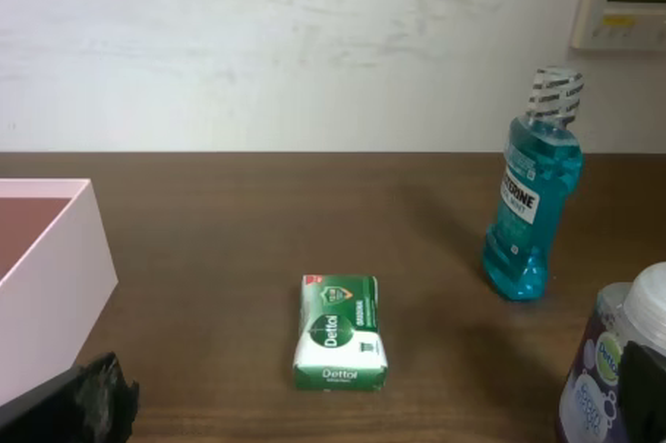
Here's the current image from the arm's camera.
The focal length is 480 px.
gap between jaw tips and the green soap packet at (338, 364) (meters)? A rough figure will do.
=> 0.20 meters
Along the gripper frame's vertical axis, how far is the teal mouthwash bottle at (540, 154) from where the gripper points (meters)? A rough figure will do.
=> 0.03 meters down
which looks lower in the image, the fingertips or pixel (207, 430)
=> Pixel (207, 430)
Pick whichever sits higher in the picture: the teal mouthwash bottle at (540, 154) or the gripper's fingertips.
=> The teal mouthwash bottle at (540, 154)
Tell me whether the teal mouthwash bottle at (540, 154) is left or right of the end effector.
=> Right
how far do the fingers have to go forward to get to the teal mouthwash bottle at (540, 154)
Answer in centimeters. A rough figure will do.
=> 24 centimeters
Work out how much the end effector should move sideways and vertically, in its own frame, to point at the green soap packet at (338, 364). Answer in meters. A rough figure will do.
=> 0.01 meters left; 0.13 meters down
